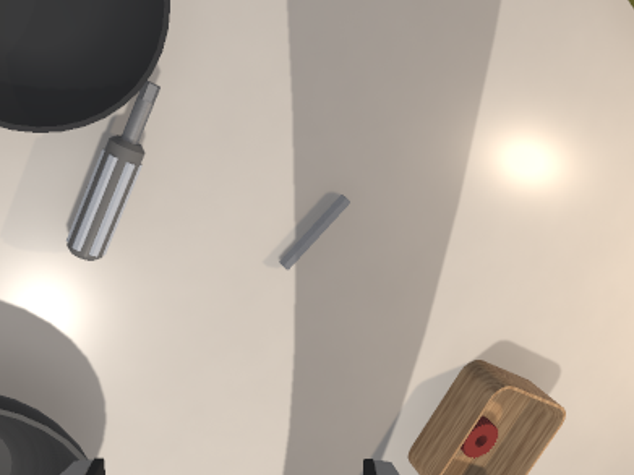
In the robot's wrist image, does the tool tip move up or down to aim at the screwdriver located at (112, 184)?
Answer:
Up.
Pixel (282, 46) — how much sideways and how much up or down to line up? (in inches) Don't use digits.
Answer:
Right: zero inches, up: four inches.
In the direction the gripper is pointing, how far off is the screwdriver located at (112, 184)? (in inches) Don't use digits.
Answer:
Ten inches.
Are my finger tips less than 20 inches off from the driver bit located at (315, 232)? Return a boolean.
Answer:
True
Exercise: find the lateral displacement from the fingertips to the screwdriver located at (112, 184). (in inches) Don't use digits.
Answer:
Left: four inches.
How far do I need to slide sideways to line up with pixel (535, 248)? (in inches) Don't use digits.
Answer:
Right: eight inches.
